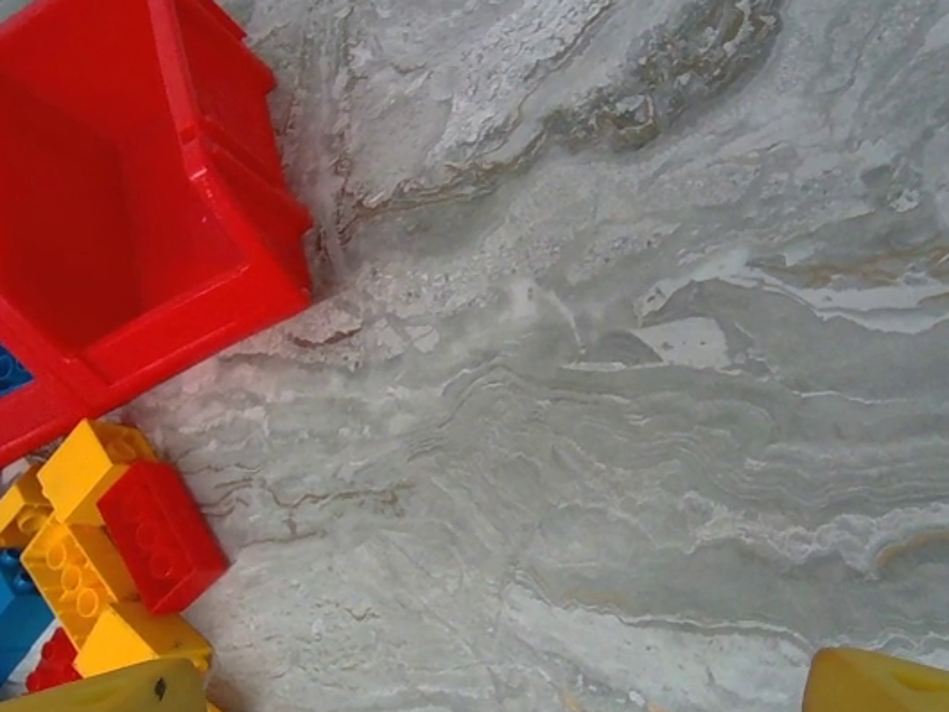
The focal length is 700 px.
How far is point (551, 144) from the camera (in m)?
0.297
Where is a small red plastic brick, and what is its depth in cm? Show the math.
Position in the image: (158, 529)
Opposite edges: (129, 471), (194, 599)
Size in pixels = sqrt((194 - 129)**2 + (599 - 471)**2) = 144 px
Actual size ~ 6.6 cm
Depth = focal length * actual size / size in pixels = 700 * 6.6 / 144 = 32.1 cm
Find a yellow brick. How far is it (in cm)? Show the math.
Position in the image: (97, 451)
Opposite edges: (56, 514), (128, 427)
Size in pixels = sqrt((128 - 56)**2 + (514 - 427)**2) = 113 px
Actual size ~ 5.1 cm
Depth = focal length * actual size / size in pixels = 700 * 5.1 / 113 = 31.6 cm
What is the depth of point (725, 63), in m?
0.275
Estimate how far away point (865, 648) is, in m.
0.222
